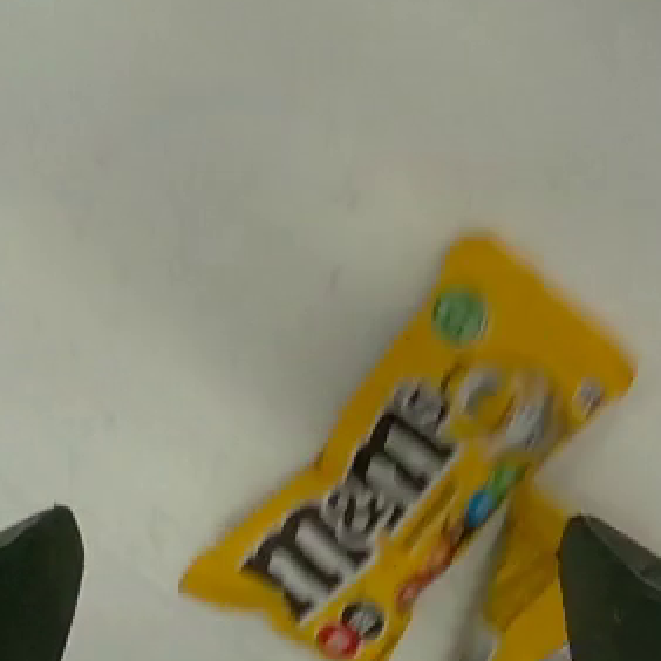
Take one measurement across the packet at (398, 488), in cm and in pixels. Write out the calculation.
Actual size ≈ 12.5 cm
Edges: (281, 631), (558, 295)
Size in the image = √((558 - 281)² + (631 - 295)²) = 435 px
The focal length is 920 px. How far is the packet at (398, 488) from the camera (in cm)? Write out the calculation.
Depth = focal length · actual size / size in the image = 920 · 12.5 / 435 = 26.4 cm
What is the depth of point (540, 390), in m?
0.254
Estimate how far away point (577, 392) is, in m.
0.257
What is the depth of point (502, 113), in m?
0.262
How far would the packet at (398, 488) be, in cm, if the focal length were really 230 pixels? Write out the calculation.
Depth = focal length · actual size / size in the image = 230 · 12.5 / 435 = 6.6 cm
